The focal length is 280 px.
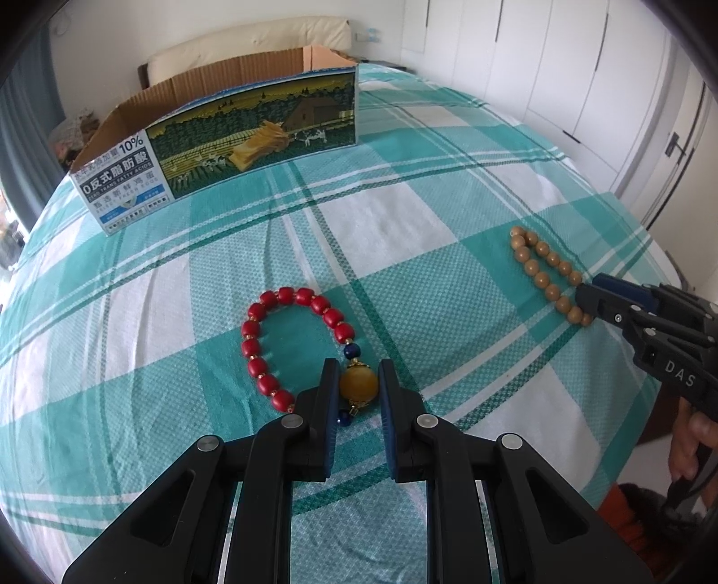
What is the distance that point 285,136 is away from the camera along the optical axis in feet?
0.695

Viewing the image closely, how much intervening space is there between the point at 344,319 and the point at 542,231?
0.594 feet

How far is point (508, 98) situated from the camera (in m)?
1.398

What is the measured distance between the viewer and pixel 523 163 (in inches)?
10.11

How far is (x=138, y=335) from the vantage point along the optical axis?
13.3 centimetres

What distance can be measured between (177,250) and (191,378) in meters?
0.102

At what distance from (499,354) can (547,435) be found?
0.054 m

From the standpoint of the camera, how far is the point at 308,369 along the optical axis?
12.8cm

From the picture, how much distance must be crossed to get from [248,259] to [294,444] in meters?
0.126

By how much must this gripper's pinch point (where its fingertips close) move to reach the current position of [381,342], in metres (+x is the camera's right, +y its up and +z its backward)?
(0.013, 0.012, -0.007)

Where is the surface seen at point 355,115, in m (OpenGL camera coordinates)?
(-0.001, 0.175, -0.224)

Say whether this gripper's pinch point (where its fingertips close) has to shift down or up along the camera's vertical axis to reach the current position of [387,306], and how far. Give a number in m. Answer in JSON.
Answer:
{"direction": "up", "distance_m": 0.030}

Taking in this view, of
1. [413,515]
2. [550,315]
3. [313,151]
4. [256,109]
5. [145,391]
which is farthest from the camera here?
[313,151]

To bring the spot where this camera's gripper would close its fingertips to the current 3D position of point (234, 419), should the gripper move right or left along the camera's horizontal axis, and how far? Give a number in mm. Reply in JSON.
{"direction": "left", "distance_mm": 58}

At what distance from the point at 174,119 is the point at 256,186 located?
9.6 centimetres

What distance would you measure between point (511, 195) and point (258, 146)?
0.233m

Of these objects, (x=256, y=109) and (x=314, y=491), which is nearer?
(x=314, y=491)

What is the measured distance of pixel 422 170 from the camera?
228mm

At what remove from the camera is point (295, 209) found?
0.635ft

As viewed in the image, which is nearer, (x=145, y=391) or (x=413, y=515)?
(x=413, y=515)

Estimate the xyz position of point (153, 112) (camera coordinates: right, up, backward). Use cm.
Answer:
(-28.3, 25.9, -24.0)

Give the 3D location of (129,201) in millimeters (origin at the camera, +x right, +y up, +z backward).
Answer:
(-206, 87, -176)

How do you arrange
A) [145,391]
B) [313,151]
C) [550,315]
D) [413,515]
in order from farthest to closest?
[313,151] → [550,315] → [145,391] → [413,515]

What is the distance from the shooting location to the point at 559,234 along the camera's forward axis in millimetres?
190

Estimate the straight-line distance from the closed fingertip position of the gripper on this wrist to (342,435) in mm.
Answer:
32

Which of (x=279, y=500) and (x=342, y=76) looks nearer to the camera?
(x=279, y=500)

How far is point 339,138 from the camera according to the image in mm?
237
